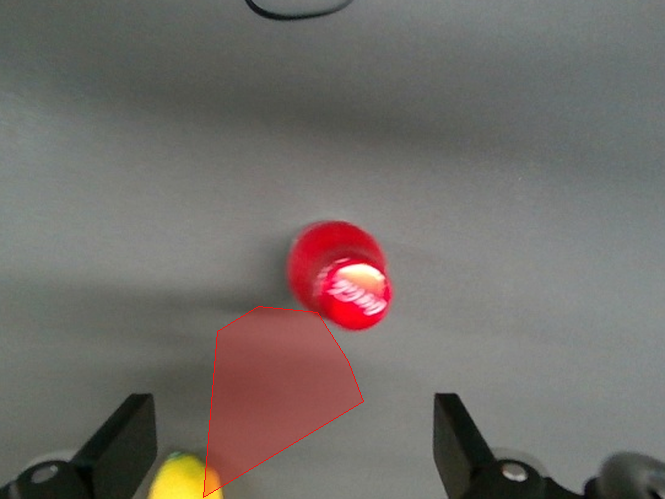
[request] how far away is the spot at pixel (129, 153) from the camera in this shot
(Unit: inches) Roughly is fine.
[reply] 13 inches
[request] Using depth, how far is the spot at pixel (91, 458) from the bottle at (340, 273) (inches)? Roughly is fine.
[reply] 4 inches
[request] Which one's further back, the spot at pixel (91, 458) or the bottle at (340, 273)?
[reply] the bottle at (340, 273)
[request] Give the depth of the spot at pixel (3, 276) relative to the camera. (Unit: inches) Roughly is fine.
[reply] 13 inches
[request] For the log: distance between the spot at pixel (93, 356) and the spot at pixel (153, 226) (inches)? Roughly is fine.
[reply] 4 inches
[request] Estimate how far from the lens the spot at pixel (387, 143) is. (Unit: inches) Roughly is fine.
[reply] 14 inches
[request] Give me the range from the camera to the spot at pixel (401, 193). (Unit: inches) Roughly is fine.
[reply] 14 inches
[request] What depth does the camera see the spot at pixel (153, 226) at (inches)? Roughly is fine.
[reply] 13 inches
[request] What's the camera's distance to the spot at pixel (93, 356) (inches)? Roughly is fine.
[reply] 13 inches
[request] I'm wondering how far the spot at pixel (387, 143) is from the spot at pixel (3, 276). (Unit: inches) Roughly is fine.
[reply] 11 inches
